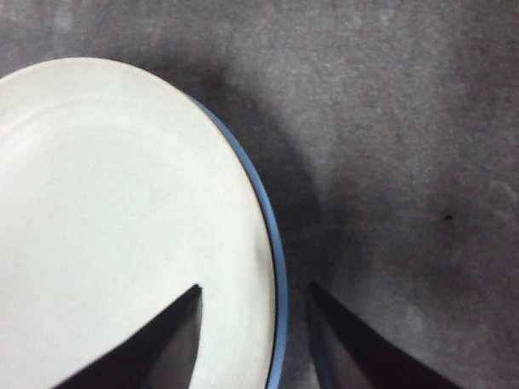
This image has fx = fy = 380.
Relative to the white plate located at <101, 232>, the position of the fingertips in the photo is lower.
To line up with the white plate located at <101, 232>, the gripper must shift left.
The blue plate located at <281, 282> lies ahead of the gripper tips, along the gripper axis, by 0.8 cm.
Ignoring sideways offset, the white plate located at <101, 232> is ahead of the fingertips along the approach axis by 6.2 cm.
